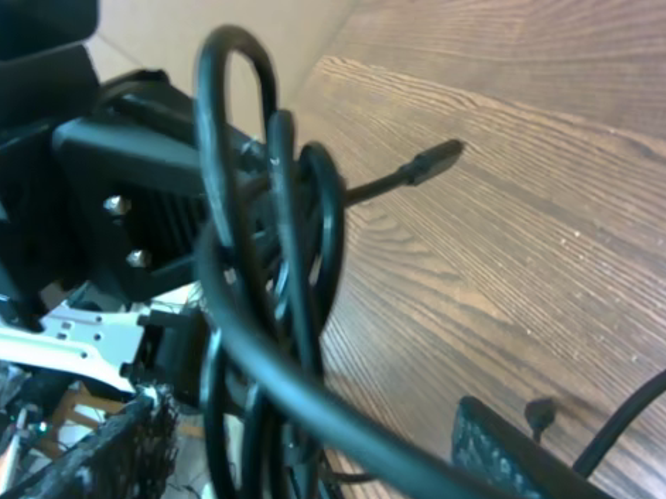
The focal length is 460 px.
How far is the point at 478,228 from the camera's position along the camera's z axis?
413mm

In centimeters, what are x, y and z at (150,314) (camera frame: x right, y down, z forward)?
(-16.8, 6.0, 41.7)

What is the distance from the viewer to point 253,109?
931 millimetres

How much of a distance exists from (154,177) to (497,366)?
28.9 centimetres

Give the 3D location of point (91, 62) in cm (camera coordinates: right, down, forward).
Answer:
(-8.8, -6.8, 16.3)

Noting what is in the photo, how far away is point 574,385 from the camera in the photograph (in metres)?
0.295

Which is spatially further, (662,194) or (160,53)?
(160,53)

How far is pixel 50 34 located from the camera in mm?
132

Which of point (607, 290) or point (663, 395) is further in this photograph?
point (607, 290)

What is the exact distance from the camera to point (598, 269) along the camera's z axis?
0.317m

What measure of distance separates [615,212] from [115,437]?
1.150 ft

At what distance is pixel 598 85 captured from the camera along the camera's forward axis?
38.6cm

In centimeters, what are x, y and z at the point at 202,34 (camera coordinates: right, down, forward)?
(-23.9, -39.4, 83.1)

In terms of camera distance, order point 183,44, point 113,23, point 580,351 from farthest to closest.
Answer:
point 183,44, point 113,23, point 580,351

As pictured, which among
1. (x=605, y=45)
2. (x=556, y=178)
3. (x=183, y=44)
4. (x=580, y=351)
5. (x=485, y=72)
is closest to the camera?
(x=580, y=351)

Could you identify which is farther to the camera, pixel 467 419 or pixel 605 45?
pixel 605 45

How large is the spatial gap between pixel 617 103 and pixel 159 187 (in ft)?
1.220

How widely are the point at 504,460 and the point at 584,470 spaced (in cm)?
25.1

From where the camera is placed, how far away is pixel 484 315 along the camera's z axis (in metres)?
0.367

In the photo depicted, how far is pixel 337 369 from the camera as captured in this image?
18.31 inches

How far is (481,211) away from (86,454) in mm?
398

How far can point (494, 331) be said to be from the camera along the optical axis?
0.354 m

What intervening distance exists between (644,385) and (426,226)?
23.7 centimetres
